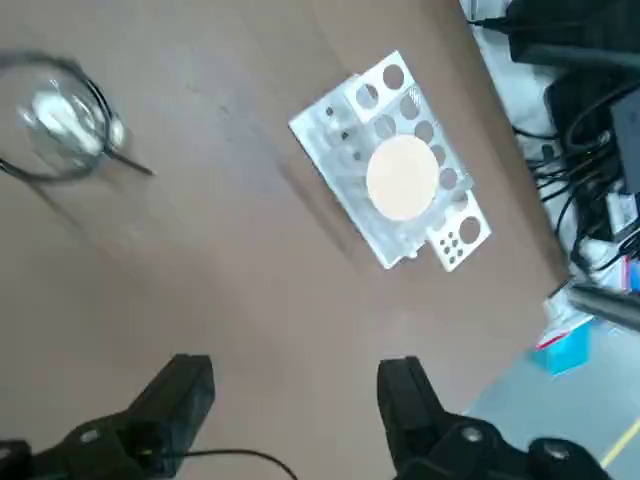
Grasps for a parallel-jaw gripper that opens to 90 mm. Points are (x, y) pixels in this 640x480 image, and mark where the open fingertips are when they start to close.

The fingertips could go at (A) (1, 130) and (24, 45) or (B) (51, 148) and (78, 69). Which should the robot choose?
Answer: B

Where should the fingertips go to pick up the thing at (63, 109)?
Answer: [[29, 117], [122, 109]]

